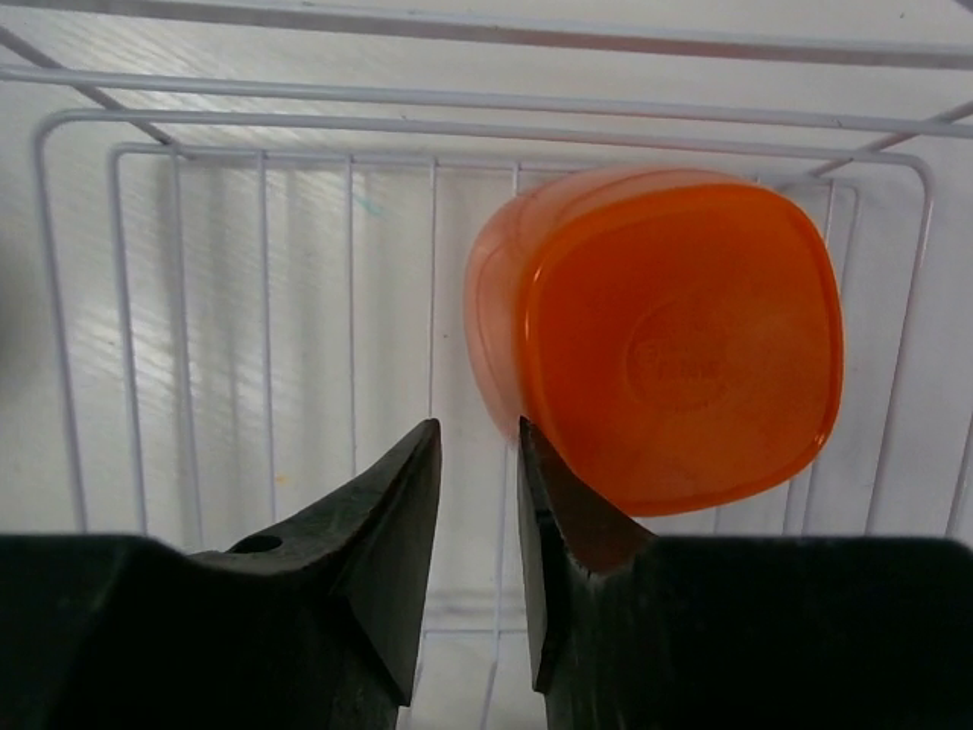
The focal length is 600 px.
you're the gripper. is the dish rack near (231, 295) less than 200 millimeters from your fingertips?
Yep
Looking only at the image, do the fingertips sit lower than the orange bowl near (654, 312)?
Yep.
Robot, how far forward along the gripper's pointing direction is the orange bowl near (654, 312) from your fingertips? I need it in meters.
Ignoring sideways offset, the orange bowl near (654, 312) is ahead of the fingertips along the approach axis by 0.020 meters.
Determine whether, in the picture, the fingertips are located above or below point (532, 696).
The fingertips appear above point (532, 696) in the picture.
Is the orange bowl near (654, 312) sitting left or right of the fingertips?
Relative to the end effector, the orange bowl near (654, 312) falls on the right.
